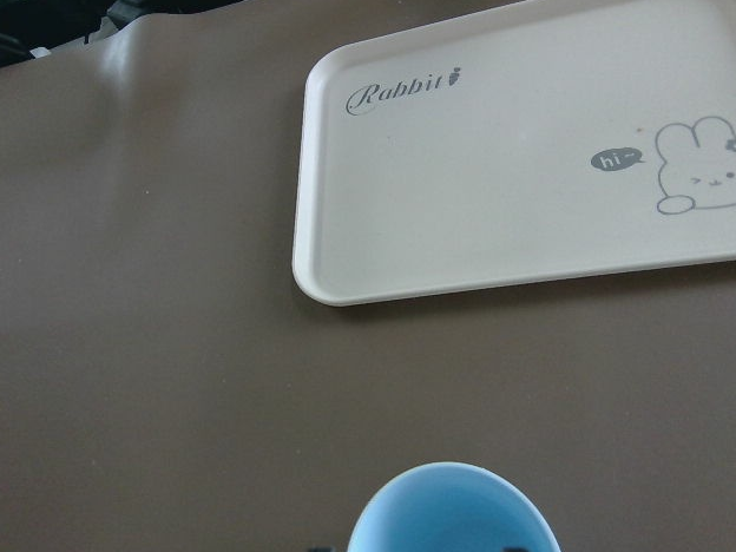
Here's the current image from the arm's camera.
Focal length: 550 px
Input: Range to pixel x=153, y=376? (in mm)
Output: 354 mm.
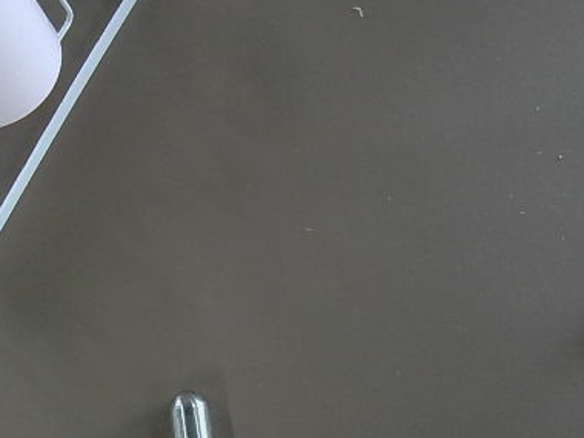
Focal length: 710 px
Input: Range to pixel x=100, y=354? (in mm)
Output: 408 mm.
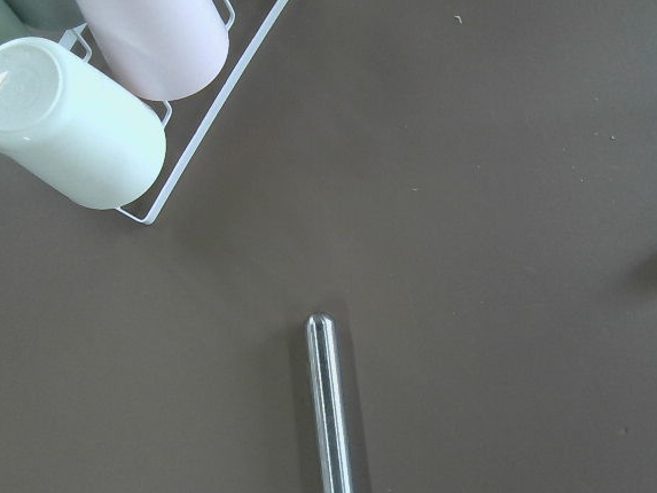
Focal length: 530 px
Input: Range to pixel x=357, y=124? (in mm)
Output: 414 mm.
